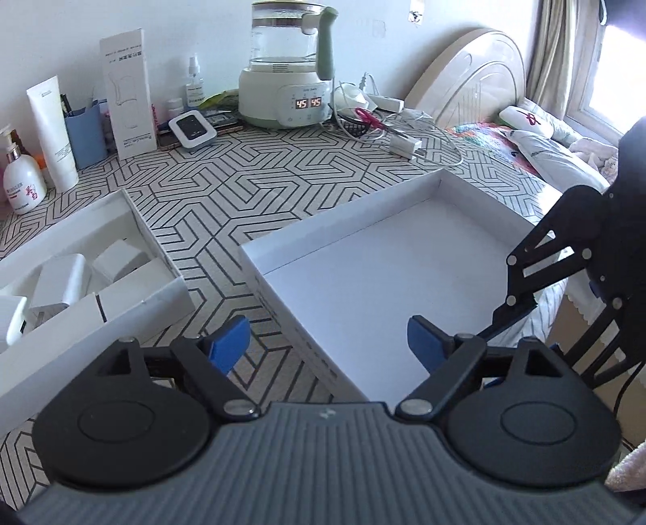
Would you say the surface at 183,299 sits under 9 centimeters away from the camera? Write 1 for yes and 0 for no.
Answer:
0
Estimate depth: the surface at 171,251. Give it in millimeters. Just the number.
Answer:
265
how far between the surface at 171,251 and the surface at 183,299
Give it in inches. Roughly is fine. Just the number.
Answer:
3
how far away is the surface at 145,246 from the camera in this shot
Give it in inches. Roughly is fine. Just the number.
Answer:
10
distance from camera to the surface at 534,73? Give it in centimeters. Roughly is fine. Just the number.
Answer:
166
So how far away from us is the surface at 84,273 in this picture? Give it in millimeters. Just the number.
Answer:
209
